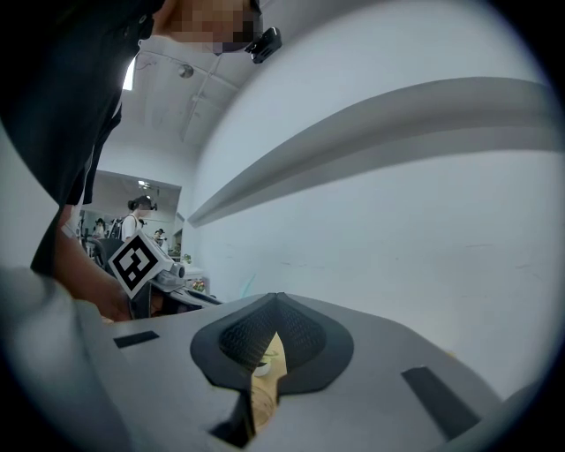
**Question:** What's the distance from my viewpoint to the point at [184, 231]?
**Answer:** Estimated at 70.7 inches.

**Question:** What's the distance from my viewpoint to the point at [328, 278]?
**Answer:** Estimated at 19.3 inches.

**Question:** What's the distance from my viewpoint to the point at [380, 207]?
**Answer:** Estimated at 15.3 inches.

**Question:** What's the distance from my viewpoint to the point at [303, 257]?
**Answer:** Estimated at 22.9 inches.

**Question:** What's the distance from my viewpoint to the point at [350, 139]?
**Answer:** Estimated at 16.3 inches.

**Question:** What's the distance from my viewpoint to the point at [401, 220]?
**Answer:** Estimated at 13.4 inches.

